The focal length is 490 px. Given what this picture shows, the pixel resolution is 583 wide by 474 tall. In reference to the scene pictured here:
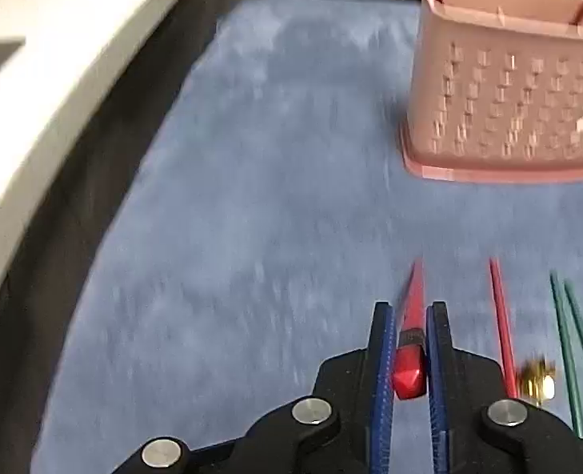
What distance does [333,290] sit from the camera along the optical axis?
32.6 centimetres

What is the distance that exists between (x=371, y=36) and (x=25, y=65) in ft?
1.20

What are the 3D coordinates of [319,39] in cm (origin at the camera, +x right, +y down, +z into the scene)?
(2.4, -20.9, 49.7)

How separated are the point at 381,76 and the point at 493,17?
0.663 ft

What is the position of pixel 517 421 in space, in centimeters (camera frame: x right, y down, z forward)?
(3.5, 3.1, 7.1)

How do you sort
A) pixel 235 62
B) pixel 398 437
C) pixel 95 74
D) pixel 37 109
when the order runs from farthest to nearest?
pixel 235 62
pixel 95 74
pixel 37 109
pixel 398 437

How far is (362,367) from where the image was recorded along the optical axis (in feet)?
0.32

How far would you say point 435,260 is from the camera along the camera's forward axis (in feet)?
1.09

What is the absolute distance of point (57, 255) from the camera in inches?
16.02

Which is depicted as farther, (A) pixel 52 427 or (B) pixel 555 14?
(B) pixel 555 14

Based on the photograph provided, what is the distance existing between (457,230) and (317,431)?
29.5 cm

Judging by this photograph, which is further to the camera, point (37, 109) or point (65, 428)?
point (37, 109)

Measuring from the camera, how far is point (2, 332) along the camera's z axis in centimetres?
31.7

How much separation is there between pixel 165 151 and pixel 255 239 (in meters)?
0.12

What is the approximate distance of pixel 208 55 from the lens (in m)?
0.49

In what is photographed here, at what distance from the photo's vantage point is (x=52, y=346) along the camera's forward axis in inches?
15.69

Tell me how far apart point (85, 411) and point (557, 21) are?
0.43m

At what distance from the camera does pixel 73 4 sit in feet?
1.55

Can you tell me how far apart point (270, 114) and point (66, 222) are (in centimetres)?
21.3

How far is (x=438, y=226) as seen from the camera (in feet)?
1.14

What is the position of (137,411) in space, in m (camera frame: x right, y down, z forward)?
(-0.100, 0.109, 0.286)

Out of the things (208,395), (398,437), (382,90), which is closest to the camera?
(398,437)
